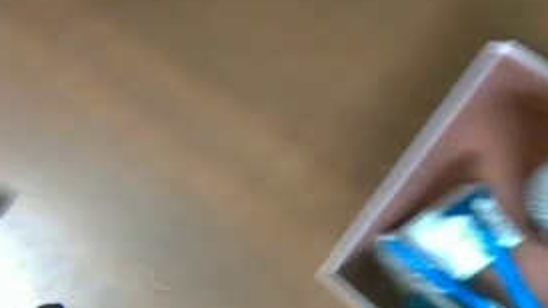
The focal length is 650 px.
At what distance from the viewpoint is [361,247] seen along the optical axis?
16.77 inches

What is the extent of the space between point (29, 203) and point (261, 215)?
0.204 meters

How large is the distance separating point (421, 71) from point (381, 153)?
0.076 meters

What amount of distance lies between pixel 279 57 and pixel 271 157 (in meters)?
0.088

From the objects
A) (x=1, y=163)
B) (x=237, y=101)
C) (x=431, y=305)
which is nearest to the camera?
(x=431, y=305)

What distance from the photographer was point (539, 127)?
473 millimetres

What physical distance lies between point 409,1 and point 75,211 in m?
0.329

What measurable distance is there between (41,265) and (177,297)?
122 mm

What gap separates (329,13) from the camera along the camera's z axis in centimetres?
55.6

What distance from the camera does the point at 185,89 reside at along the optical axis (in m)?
0.578

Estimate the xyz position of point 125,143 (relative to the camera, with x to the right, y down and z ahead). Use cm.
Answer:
(-12.2, -1.1, 58.0)

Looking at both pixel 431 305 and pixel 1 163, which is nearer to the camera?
pixel 431 305

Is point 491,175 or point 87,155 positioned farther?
point 87,155

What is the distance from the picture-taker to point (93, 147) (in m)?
0.589

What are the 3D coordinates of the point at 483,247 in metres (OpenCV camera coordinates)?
(0.146, 0.065, 0.441)

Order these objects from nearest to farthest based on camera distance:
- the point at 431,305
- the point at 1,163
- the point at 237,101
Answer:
the point at 431,305, the point at 237,101, the point at 1,163

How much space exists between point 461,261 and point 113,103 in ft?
1.081

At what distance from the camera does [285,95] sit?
1.797 feet

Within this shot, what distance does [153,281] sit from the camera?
539 mm

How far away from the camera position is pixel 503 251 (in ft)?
1.444

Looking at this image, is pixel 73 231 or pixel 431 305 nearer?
pixel 431 305

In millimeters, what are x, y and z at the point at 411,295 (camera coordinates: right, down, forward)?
(98, 100, 460)

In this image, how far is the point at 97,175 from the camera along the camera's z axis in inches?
22.85
